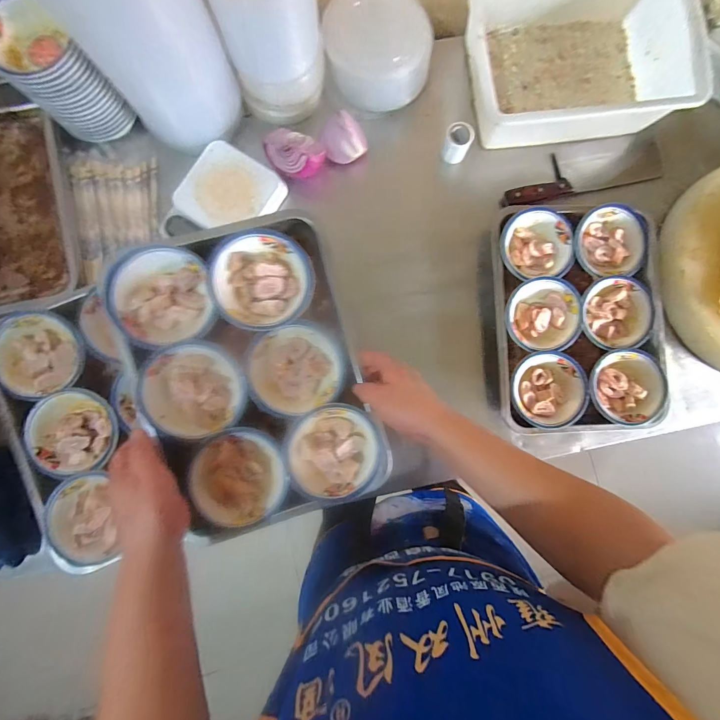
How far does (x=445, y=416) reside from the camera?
38.7cm

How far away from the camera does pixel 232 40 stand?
0.506 m

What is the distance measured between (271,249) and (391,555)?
1.379 ft

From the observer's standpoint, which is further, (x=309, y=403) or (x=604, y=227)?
(x=604, y=227)

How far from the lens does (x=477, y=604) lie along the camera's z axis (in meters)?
0.296

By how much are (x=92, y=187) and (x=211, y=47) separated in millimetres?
299

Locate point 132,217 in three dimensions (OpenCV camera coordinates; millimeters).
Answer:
(-386, -244, 614)

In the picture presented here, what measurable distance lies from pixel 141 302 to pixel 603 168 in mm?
808

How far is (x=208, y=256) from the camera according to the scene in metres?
0.452

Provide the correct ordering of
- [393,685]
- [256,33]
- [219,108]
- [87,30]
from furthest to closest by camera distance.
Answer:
[219,108], [256,33], [87,30], [393,685]

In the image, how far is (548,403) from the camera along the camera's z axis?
583 millimetres

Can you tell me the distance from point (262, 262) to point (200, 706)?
476 millimetres

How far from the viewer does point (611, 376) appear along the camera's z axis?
0.587 metres

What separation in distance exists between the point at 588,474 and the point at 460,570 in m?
1.224

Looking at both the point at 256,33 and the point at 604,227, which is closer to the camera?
the point at 256,33

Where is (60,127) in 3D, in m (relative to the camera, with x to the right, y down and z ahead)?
(-0.488, -0.381, 0.589)

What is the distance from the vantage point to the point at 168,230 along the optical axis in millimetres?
606

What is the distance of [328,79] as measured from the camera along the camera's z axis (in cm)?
62.3

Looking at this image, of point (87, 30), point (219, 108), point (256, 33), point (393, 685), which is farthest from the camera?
point (219, 108)

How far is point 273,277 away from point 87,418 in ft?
1.184

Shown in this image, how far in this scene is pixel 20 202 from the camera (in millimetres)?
619

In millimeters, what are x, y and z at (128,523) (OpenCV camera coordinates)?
(-225, 160, 360)

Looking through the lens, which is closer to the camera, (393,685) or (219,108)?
(393,685)
